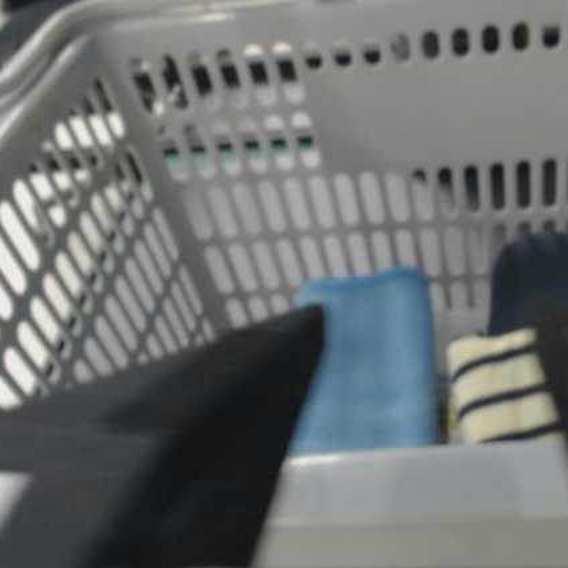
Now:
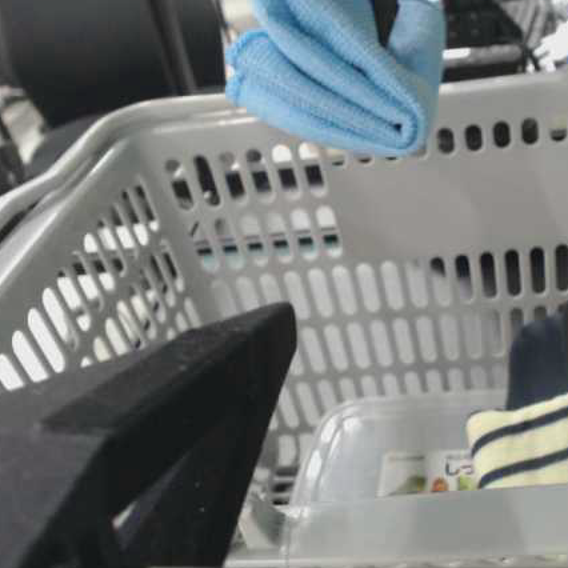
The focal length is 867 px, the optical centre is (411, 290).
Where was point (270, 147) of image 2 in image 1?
[242, 47]
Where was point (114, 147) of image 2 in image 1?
[73, 44]
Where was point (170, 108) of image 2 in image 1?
[133, 2]
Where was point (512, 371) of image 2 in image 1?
[495, 293]
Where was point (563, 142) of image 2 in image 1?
[556, 48]
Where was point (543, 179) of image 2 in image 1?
[533, 89]
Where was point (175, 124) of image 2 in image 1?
[139, 21]
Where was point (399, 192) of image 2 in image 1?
[380, 100]
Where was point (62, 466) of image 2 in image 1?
on the gripper
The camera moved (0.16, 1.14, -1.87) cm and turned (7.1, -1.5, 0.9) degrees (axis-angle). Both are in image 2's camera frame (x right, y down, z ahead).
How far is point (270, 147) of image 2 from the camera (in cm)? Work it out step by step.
Match in image 1: (242, 47)
Lens distortion: small
Without the rotation = (242, 47) rotated by (-7.1, 1.5, -0.9) degrees = (267, 163)
Parallax in y = 163 - 147 = 16 px
Pixels from centre = 163 - 290 = -127 px
Depth = (focal length * move down - pixels from centre * move ahead) / parallax = (867 * 1.14 - (-127) * (-1.87)) / 16 = (988.38 - 237.49) / 16 = 750.89 / 16 = 46.9 cm
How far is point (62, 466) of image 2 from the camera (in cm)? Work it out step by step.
Match in image 1: it moves with the camera, so can't triangulate
Depth: about 8.4 cm
